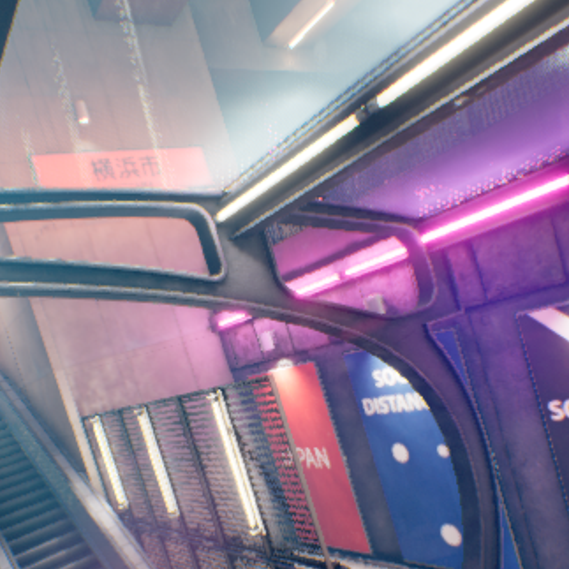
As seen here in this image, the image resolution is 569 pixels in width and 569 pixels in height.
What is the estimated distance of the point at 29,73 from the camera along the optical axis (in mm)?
13520

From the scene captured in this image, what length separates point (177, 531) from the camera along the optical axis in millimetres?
9219

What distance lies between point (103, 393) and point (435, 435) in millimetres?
7317

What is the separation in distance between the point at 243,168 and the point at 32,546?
45.3 feet

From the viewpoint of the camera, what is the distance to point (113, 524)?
10.4 metres

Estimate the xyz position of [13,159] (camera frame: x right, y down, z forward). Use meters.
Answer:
(-5.90, -2.59, 12.74)

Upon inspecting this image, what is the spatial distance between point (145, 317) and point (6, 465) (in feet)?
16.6

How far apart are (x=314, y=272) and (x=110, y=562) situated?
699 cm

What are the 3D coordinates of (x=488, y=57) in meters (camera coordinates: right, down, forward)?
(1.28, -1.38, 3.89)

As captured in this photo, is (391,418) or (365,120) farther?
(391,418)

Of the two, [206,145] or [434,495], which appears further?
[206,145]

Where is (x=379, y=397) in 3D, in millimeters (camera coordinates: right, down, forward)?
(1776, 2158, 10390)

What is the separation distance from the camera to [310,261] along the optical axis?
11475 millimetres

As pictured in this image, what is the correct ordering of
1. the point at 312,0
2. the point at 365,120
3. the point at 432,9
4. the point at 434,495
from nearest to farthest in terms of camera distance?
the point at 365,120
the point at 434,495
the point at 312,0
the point at 432,9

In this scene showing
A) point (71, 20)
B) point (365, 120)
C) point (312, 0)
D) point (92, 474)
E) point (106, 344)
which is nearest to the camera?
point (365, 120)

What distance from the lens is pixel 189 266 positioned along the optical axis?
14591 mm

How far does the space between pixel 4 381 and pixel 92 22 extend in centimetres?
931

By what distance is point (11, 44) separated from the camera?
44.2 ft

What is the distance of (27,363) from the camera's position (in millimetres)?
13624

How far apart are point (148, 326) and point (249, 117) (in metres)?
9.01

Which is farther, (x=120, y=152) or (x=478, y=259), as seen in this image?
(x=120, y=152)

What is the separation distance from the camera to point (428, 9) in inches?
1418

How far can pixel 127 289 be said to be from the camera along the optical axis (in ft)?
17.4
